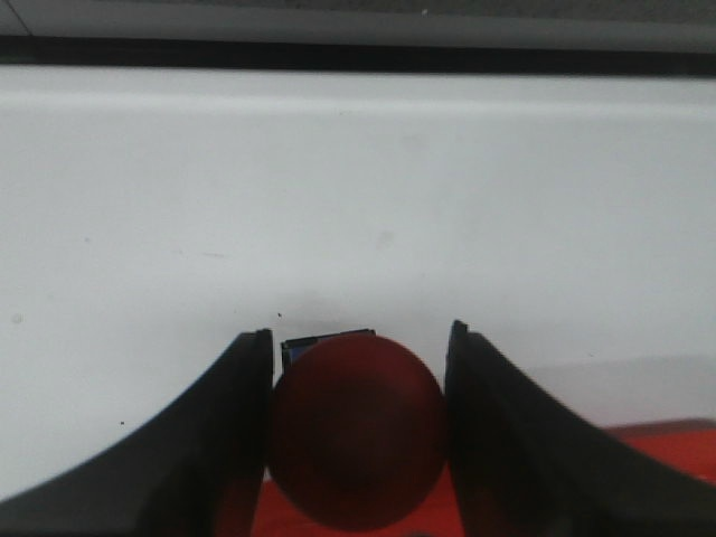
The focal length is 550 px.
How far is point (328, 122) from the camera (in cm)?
27.5
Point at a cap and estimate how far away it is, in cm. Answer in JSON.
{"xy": [358, 442], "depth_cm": 10.4}
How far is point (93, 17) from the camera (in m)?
0.24
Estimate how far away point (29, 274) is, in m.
0.24
